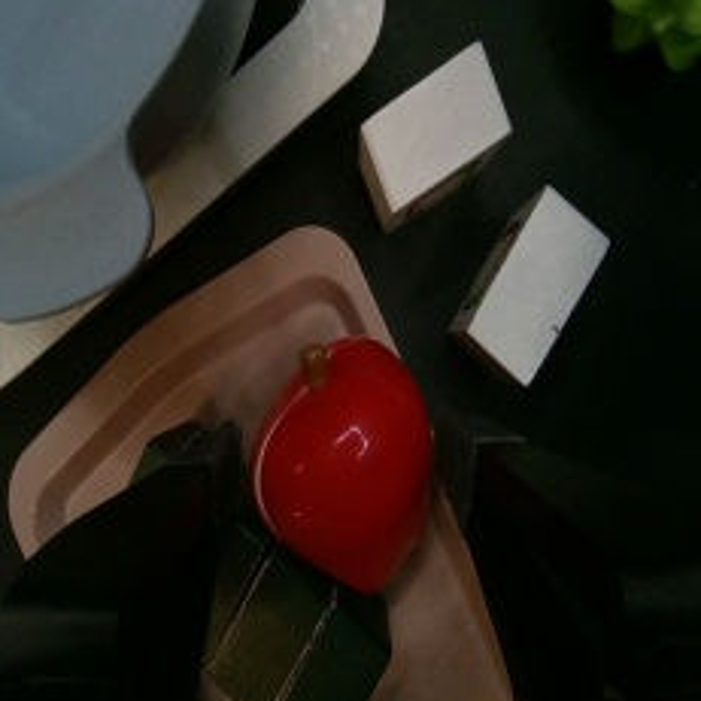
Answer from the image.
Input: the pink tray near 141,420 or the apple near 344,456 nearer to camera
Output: apple
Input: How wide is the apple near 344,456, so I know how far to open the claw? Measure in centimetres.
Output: 4.4
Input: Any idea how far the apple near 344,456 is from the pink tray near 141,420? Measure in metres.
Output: 0.092
